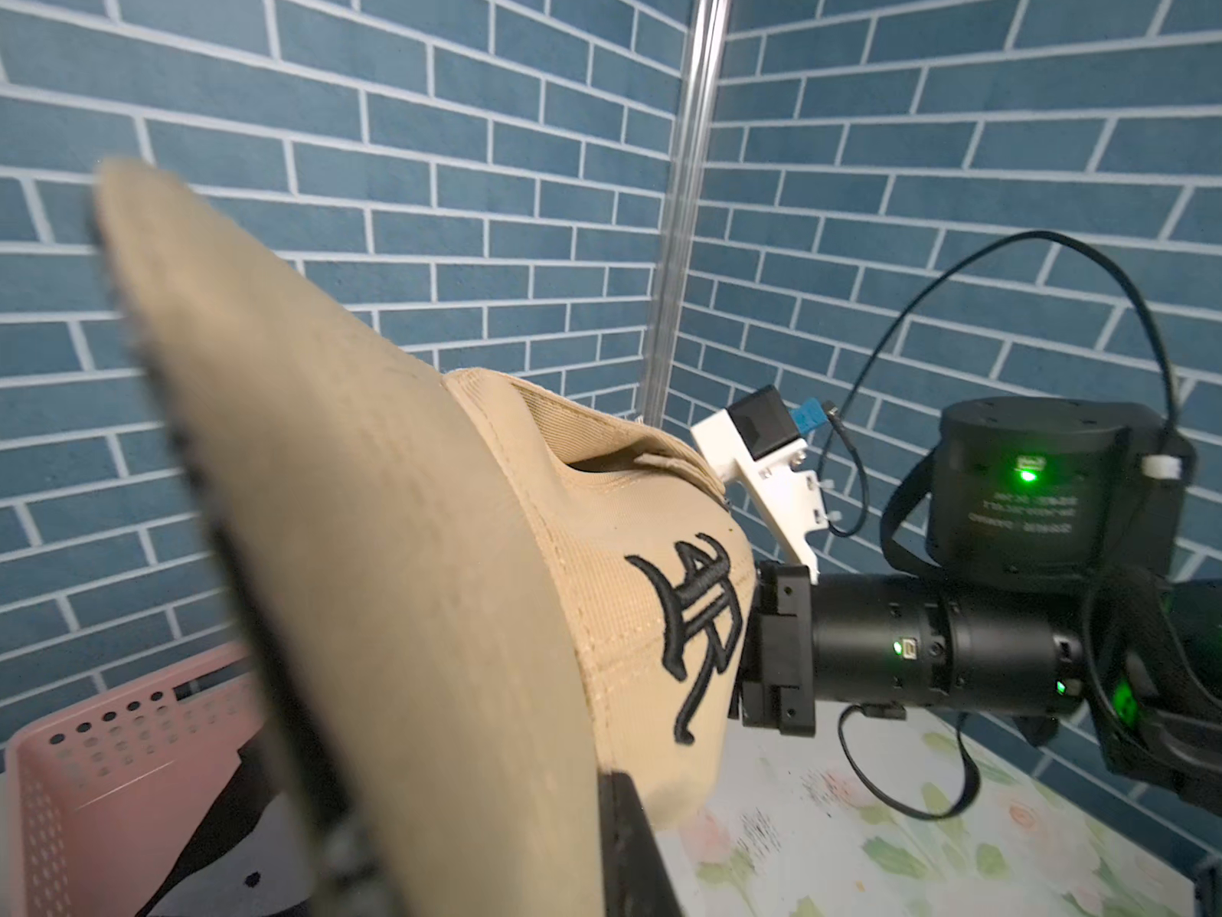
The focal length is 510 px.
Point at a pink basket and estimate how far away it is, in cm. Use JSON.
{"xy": [119, 768], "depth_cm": 41.3}
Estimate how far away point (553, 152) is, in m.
0.56
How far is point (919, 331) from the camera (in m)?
0.53
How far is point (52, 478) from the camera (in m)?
0.38
